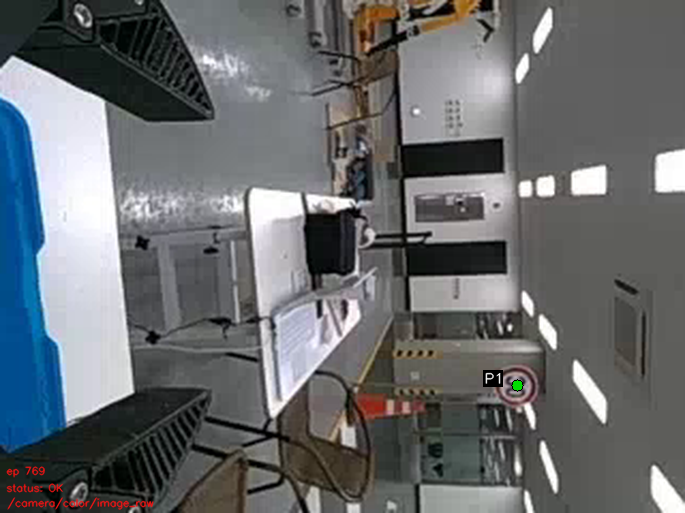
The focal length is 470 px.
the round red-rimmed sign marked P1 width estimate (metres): 0.45
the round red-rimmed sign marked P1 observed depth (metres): 4.88
